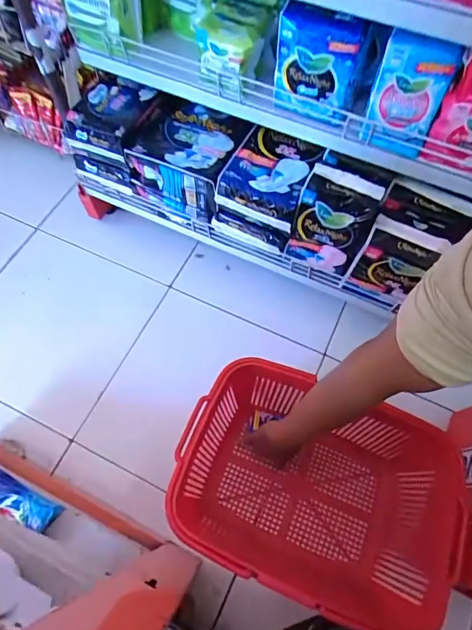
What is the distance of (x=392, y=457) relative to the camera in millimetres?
770

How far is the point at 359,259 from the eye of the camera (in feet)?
2.247

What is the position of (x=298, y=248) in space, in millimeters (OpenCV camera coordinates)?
(120, -128, 753)

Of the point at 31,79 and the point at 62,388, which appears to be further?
the point at 31,79

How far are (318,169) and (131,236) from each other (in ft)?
1.702

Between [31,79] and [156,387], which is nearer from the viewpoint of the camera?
[156,387]

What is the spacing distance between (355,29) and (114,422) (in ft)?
2.597

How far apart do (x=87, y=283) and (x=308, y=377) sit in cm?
60.8

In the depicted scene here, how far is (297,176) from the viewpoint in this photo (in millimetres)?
683

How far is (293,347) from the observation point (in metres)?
0.904

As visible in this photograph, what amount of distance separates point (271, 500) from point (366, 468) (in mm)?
195

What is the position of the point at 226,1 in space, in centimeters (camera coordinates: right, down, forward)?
(-1.6, -49.1, 61.8)

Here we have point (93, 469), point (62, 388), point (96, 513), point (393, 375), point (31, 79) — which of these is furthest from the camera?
point (31, 79)

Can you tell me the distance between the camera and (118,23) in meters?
0.658

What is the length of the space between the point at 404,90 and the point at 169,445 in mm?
755

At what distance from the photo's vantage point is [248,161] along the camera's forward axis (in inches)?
27.49

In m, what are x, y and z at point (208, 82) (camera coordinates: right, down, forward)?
(-0.046, -0.392, 0.666)

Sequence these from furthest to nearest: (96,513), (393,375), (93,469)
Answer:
(93,469), (96,513), (393,375)

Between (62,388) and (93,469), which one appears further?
(62,388)

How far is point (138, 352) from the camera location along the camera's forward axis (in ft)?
2.950

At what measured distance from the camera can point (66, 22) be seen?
67.9cm

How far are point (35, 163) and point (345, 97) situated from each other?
2.781ft

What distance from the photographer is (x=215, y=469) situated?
780 millimetres
